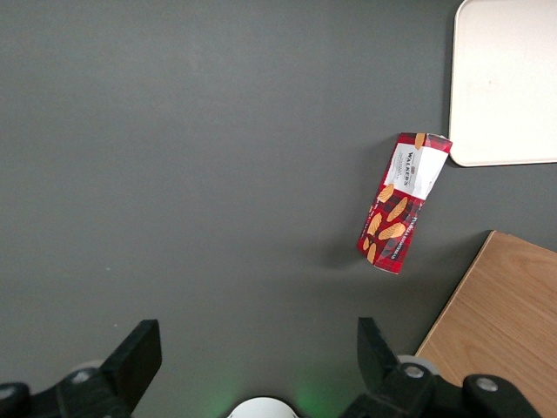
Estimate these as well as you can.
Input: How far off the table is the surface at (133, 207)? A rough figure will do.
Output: 0 mm
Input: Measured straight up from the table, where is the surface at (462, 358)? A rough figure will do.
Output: 108 mm
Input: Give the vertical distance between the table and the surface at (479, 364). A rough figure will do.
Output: 141 mm
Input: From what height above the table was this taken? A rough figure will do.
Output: 579 mm
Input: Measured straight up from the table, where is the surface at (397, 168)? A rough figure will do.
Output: 35 mm
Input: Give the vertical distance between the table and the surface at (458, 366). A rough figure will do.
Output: 111 mm
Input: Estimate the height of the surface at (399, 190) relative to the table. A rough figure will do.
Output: 57 mm
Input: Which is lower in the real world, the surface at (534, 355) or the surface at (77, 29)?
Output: the surface at (77, 29)
